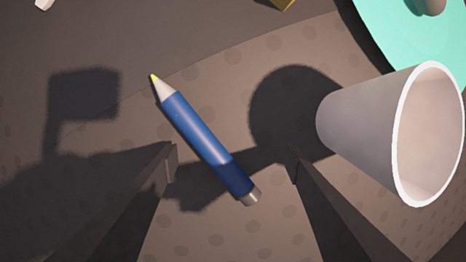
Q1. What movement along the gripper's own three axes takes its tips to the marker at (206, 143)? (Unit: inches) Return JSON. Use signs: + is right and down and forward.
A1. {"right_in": -0.6, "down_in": -0.4, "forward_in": -0.2}

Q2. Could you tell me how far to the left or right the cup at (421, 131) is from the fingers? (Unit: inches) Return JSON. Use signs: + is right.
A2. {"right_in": 5.0}

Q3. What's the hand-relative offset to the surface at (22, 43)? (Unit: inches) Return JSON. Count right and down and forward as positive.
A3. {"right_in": -8.0, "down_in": -4.0, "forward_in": 0.6}

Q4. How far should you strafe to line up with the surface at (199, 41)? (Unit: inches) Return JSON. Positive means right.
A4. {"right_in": -0.9}

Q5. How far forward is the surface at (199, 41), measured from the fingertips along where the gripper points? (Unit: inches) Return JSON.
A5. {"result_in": 1.0}

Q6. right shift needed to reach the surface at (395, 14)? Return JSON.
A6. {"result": true}

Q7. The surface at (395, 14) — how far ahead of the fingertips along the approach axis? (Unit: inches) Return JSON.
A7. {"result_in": 2.0}

